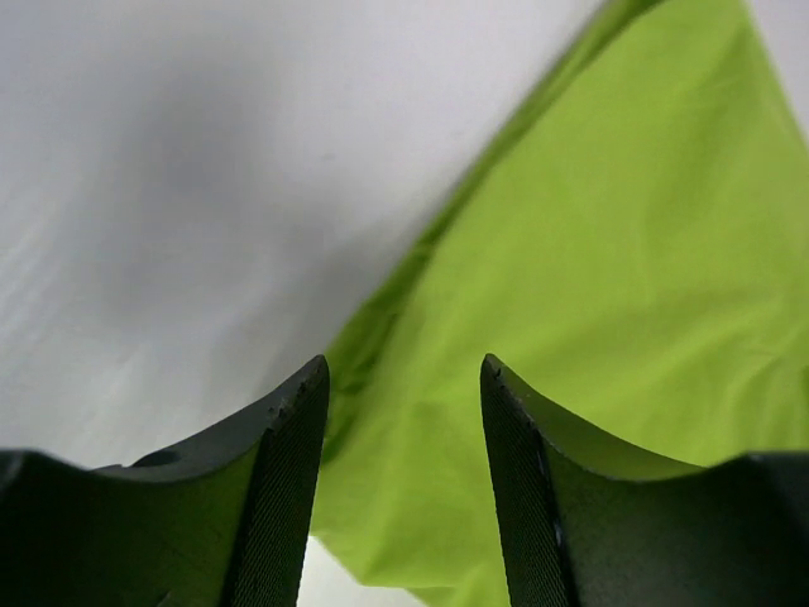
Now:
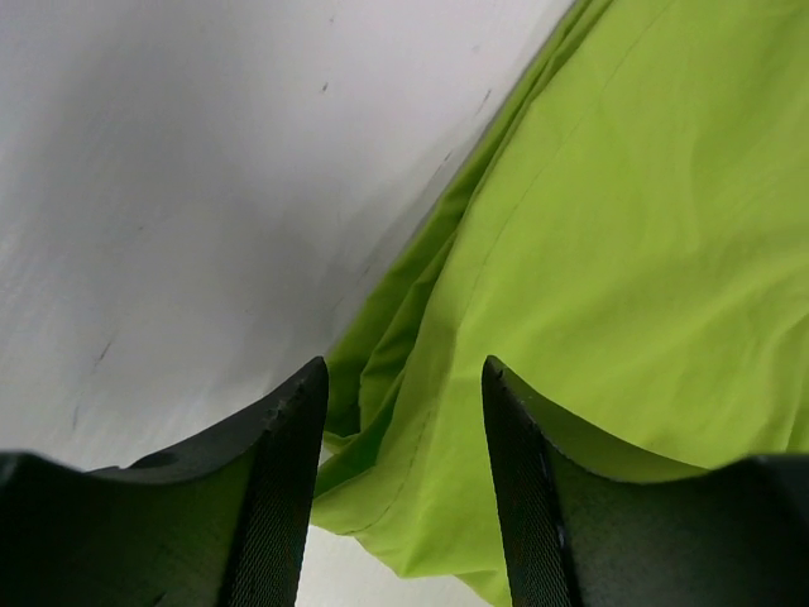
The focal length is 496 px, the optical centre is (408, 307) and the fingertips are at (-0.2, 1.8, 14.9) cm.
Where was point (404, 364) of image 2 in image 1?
[371, 384]
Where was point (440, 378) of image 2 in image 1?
[403, 400]
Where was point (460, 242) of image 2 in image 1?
[426, 283]
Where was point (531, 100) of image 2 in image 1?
[494, 164]
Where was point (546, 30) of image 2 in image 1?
[509, 117]
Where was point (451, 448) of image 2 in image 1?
[411, 466]
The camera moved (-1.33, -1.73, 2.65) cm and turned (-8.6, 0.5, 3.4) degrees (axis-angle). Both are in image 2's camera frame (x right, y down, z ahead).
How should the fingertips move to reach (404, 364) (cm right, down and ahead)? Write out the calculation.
In image 1: (371, 384)
Lens distortion: small
Corrected for the turn = (371, 384) rotated by (8.6, -0.5, -3.4) degrees = (370, 311)
Shift in y = 311 - 364 = -53 px
Pixels from centre = 311 - 307 = 4 px
Depth = (focal length * move down - pixels from centre * move ahead) / shift = (496 * (-1.73) - 4 * 2.65) / (-53) = (-858.08 - 10.6) / (-53) = -868.68 / (-53) = 16.4 cm
Right of the camera = (x - centre x) * depth / focal length = (404 - 408) * 16.4 / 496 = -0.1 cm
Down from the camera = (y - centre y) * depth / focal length = (364 - 307) * 16.4 / 496 = 1.9 cm
From the fingertips = (right, down, depth) - fingertips = (-0.1, 1.9, 16.4) - (-0.2, 1.8, 14.9) = (0.1, 0.1, 1.5) cm
Would closing now pinch that exact spot? maybe
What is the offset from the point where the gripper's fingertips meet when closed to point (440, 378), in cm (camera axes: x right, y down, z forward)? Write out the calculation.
In image 1: (403, 400)
Lens distortion: small
Corrected for the turn = (403, 400) rotated by (8.6, -0.5, -3.4) degrees = (402, 325)
Shift in y = 325 - 378 = -53 px
Pixels from centre = 325 - 307 = 18 px
Depth = (focal length * move down - pixels from centre * move ahead) / shift = (496 * (-1.73) - 18 * 2.65) / (-53) = (-858.08 - 47.7) / (-53) = -905.78 / (-53) = 17.1 cm
Right of the camera = (x - centre x) * depth / focal length = (440 - 408) * 17.1 / 496 = 1.1 cm
Down from the camera = (y - centre y) * depth / focal length = (378 - 307) * 17.1 / 496 = 2.4 cm
From the fingertips = (right, down, depth) - fingertips = (1.1, 2.4, 17.1) - (-0.2, 1.8, 14.9) = (1.3, 0.6, 2.2) cm
Would closing now pinch that exact spot? no
